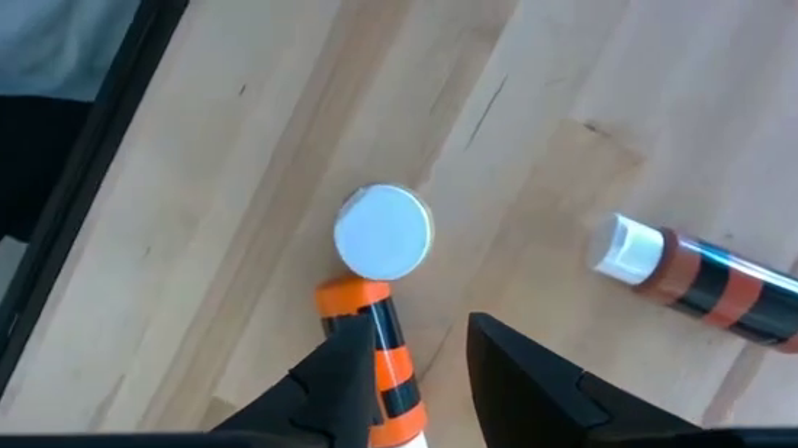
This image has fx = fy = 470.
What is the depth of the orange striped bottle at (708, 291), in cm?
19.9
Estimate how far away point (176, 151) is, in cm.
23.1
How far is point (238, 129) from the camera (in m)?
0.23
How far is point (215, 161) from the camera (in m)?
0.23
